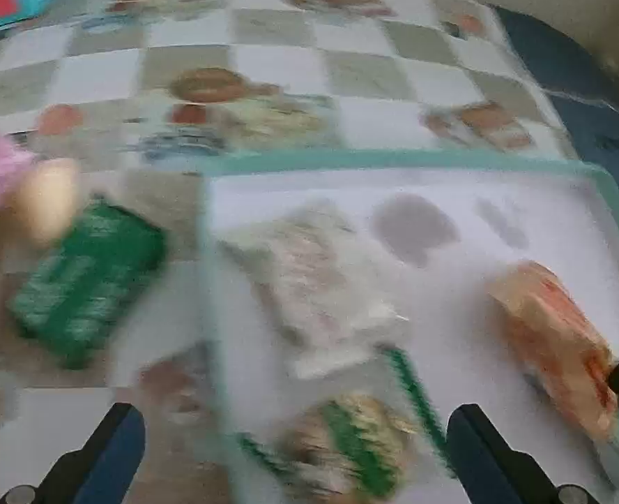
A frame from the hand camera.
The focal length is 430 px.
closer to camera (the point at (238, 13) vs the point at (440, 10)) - The point at (238, 13)
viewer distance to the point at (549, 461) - 7.2 inches
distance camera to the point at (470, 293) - 8.8 inches
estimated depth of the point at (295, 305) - 7.2 inches
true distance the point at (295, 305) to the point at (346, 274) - 1.1 inches
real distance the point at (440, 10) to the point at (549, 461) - 16.2 inches
